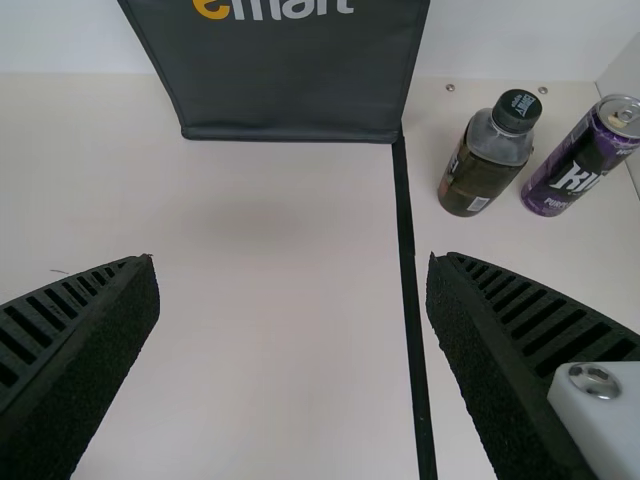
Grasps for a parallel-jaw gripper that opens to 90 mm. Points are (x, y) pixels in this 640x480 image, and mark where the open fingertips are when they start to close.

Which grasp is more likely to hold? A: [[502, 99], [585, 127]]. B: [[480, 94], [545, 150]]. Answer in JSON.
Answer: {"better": "B", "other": "slips"}

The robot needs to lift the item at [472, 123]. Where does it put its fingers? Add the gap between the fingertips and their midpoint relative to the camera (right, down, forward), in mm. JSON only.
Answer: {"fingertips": [[464, 118], [549, 144]], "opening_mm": 84, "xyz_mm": [181, -105, 381]}

